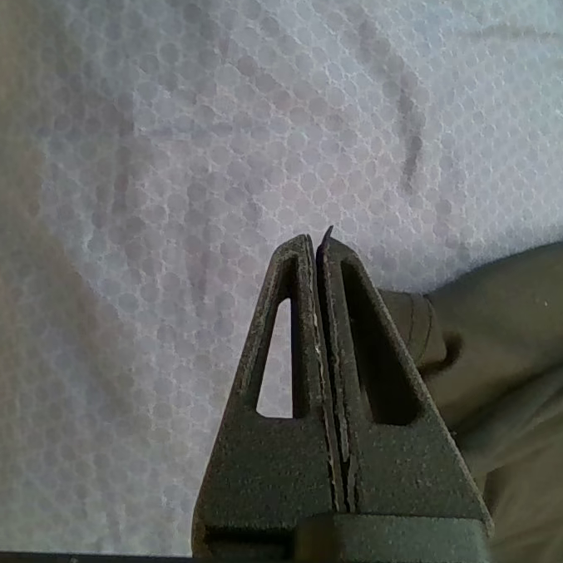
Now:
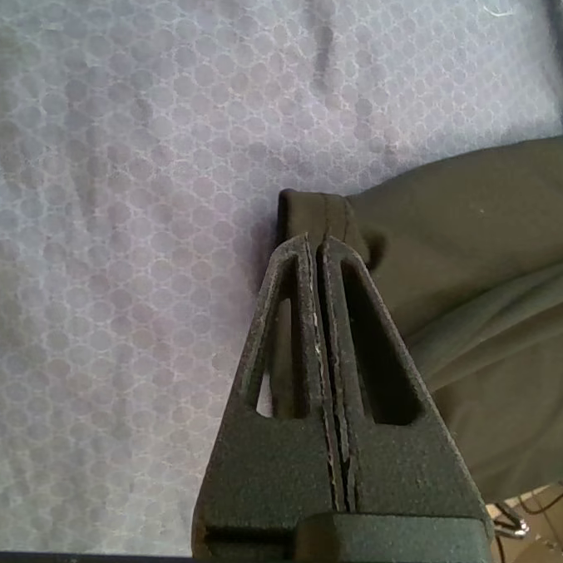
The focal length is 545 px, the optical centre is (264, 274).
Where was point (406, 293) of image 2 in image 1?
[472, 381]
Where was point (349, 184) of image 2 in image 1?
[426, 278]
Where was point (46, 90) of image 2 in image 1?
[171, 191]
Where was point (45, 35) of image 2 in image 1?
[175, 144]
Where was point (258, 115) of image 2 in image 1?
[351, 215]
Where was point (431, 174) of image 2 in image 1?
[501, 269]
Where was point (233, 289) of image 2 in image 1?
hidden
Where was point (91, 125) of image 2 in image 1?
[208, 223]
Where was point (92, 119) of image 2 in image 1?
[209, 218]
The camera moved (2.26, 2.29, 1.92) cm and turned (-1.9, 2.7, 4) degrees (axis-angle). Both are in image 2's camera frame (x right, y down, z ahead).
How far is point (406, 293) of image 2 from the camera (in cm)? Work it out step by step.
Same point in image 1: (472, 381)
Lens distortion: small
Corrected for the turn = (472, 381) rotated by (1.9, -2.7, -4) degrees = (448, 347)
Parallax in y = 347 - 293 = 54 px
Pixels from centre = 347 - 274 = 73 px
Depth = (focal length * move down - pixels from centre * move ahead) / parallax = (545 * 2.29 - 73 * 1.92) / 54 = (1248.05 - 140.16) / 54 = 1107.89 / 54 = 20.5 cm
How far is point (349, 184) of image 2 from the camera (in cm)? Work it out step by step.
Same point in image 1: (426, 278)
Lens distortion: small
Corrected for the turn = (426, 278) rotated by (1.9, -2.7, -4) degrees = (398, 250)
Parallax in y = 250 - 184 = 66 px
Pixels from centre = 250 - 274 = -24 px
Depth = (focal length * move down - pixels from centre * move ahead) / parallax = (545 * 2.29 - (-24) * 1.92) / 66 = (1248.05 - (-46.08)) / 66 = 1294.13 / 66 = 19.6 cm
